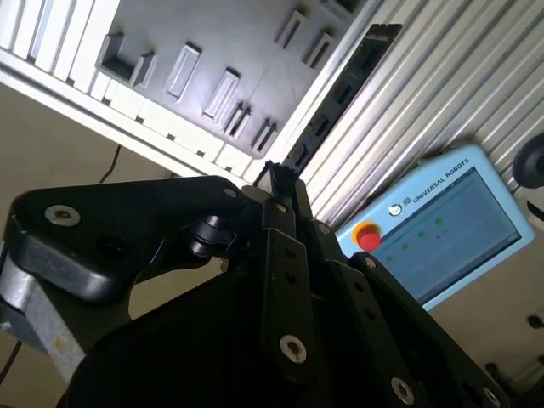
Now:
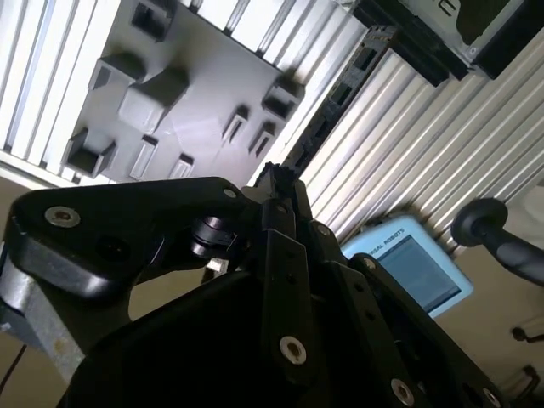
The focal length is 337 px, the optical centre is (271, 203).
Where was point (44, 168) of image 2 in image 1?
[72, 85]
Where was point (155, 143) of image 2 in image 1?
[199, 51]
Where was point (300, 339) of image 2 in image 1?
on the gripper
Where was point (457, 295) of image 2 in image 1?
[517, 242]
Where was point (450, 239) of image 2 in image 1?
[512, 179]
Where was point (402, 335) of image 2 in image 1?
on the gripper
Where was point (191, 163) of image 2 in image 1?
[239, 77]
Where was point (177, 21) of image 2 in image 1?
out of view
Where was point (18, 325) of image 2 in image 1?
on the gripper
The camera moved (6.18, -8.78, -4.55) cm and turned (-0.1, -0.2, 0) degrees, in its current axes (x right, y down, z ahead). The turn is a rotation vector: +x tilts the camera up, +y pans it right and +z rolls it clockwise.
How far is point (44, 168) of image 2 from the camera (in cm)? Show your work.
Same point in image 1: (72, 85)
Lens distortion: small
Corrected for the turn = (72, 85) rotated by (0.1, 0.2, 0) degrees = (73, 85)
Disparity in y = 85 - 168 = -83 px
Pixels from centre = 85 - 203 = -118 px
Depth = (focal length * move down - pixels from centre * move ahead) / disparity = (337 * (-8.78) - (-118) * (-4.55)) / (-83) = (-2958.86 - 536.9) / (-83) = -3495.76 / (-83) = 42.1 cm
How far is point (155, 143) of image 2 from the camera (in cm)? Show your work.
Same point in image 1: (199, 51)
Lens distortion: small
Corrected for the turn = (199, 51) rotated by (0.1, 0.2, 0) degrees = (200, 50)
Disparity in y = 50 - 143 = -93 px
Pixels from centre = 50 - 203 = -153 px
Depth = (focal length * move down - pixels from centre * move ahead) / disparity = (337 * (-8.78) - (-153) * (-4.55)) / (-93) = (-2958.86 - 696.15) / (-93) = -3655.01 / (-93) = 39.3 cm
